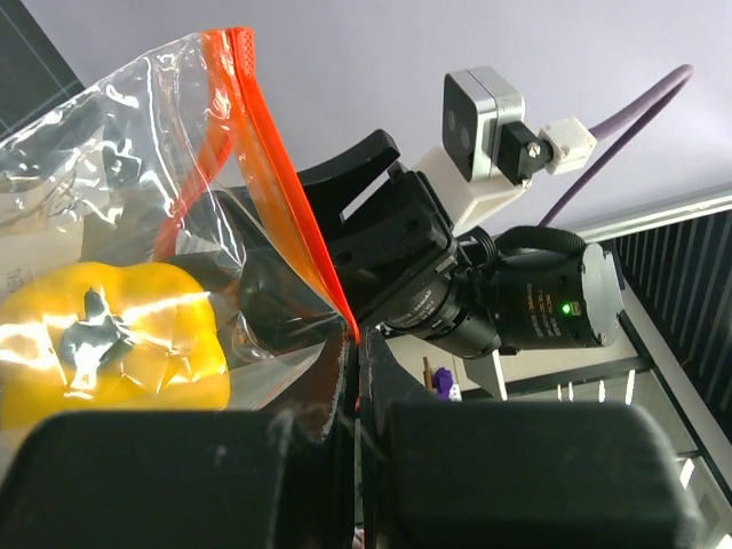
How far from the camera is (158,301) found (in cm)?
12.4

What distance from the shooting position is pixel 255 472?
0.031 m

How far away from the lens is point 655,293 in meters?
4.222

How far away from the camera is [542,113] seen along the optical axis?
2.052 feet

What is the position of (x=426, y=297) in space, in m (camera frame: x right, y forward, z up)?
(0.032, 0.242, -0.011)

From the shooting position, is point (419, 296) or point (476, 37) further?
point (476, 37)

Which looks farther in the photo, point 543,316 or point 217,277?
point 543,316

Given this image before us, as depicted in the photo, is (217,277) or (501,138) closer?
(217,277)

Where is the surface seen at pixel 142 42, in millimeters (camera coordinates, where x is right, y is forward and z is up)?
(-277, 546, 288)

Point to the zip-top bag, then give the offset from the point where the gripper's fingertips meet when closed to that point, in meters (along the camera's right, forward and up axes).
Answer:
[126, 160], offset (-0.067, -0.020, 0.052)

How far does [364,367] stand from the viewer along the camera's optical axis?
10.2 cm

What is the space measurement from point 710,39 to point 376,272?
2.117 feet

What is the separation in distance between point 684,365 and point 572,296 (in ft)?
15.516

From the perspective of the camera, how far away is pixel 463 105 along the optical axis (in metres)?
0.203

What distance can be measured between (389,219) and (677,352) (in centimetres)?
482.4

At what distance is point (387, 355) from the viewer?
0.364ft

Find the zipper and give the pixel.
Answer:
(286, 195)

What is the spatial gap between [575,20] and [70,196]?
0.615m

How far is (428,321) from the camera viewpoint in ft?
0.846
